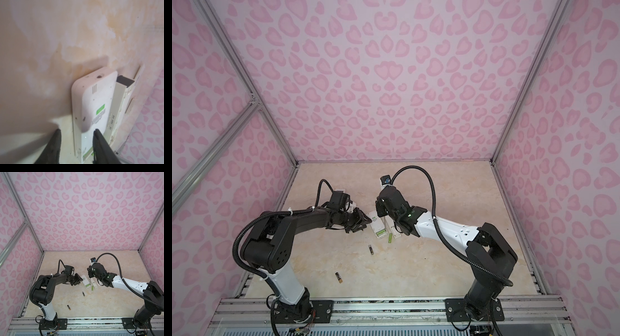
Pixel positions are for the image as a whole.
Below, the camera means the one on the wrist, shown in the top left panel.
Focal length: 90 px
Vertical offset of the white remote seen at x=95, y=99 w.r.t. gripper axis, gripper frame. 3.5 centimeters up
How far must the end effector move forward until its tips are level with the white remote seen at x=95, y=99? Approximately 0.9 centimeters
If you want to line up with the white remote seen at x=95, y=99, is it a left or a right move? Right
